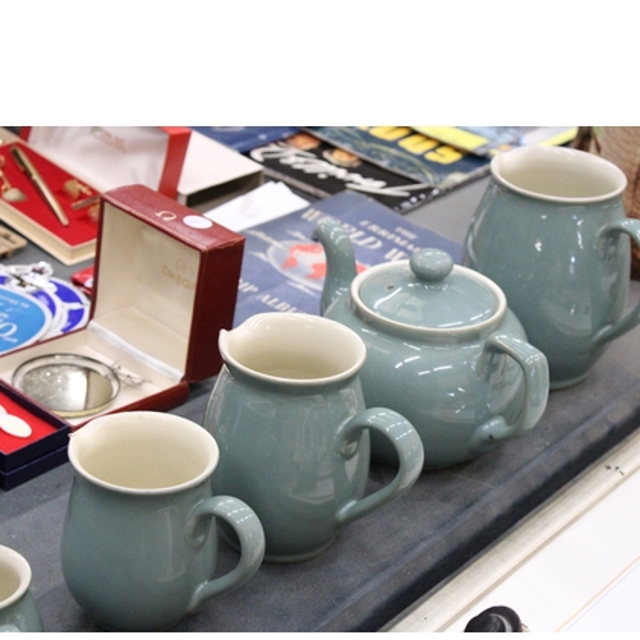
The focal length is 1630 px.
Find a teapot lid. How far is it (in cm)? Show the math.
Position in the image: (429, 294)
Edge pixels: (351, 286), (505, 303)
Size in pixels = sqrt((505 - 351)**2 + (303 - 286)**2) = 155 px
Real size ~ 10.0 cm
Depth = focal length * real size / size in pixels = 1630 * 10.0 / 155 = 105.2 cm
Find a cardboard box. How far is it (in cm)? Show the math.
Position in the image: (116, 154)
Edge pixels: (22, 137), (183, 161)
Size in pixels = sqrt((183 - 22)**2 + (161 - 137)**2) = 163 px
Real size ~ 13.7 cm
Depth = focal length * real size / size in pixels = 1630 * 13.7 / 163 = 137.0 cm
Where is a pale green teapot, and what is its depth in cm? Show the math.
Position in the image: (435, 350)
Edge pixels: (320, 222), (517, 435)
Size in pixels = sqrt((517 - 320)**2 + (435 - 222)**2) = 290 px
Real size ~ 18.6 cm
Depth = focal length * real size / size in pixels = 1630 * 18.6 / 290 = 104.5 cm
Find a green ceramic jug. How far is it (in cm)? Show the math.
Position in the image: (563, 253)
Edge pixels: (526, 146), (599, 356)
Size in pixels = sqrt((599 - 526)**2 + (356 - 146)**2) = 222 px
Real size ~ 15.5 cm
Depth = focal length * real size / size in pixels = 1630 * 15.5 / 222 = 113.8 cm
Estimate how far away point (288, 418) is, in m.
0.95
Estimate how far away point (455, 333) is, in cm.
103.4
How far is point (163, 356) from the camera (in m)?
1.17
